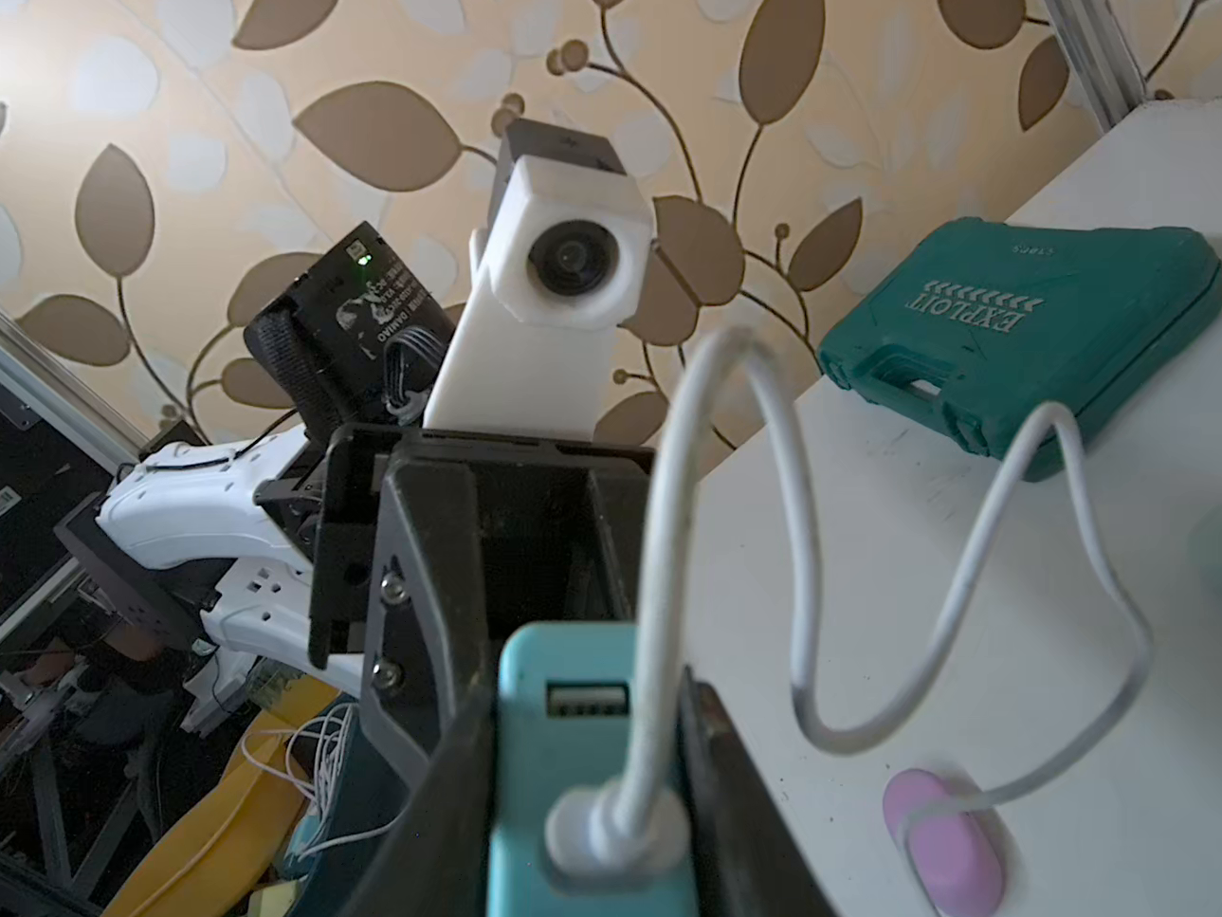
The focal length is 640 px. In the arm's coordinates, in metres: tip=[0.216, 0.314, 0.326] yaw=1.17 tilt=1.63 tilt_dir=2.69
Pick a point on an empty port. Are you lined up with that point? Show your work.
Empty port: at (585, 697)
Spot straight below the gripper: (582, 727)
Error right in the picture: about 0.007 m
Error up in the picture: about -0.004 m
Picture right, in the arm's axes = (cos(yaw), sin(yaw)) = (cos(1.17), sin(1.17)) = (0.390, 0.921)
Picture up, in the arm's axes = (-sin(yaw), cos(yaw)) = (-0.921, 0.390)
Move = error right * picture right + error up * picture up = 0.007 * (0.390, 0.921) + (-0.004) * (-0.921, 0.390) = (0.006, 0.005) m
Target = tip + move = (0.216, 0.314) + (0.006, 0.005) = (0.222, 0.319) m
Distance to move = sqrt(0.006^2 + 0.005^2) = 0.008 m
Lined up (within 0.02 m)? 0.008 < 0.02, so yes
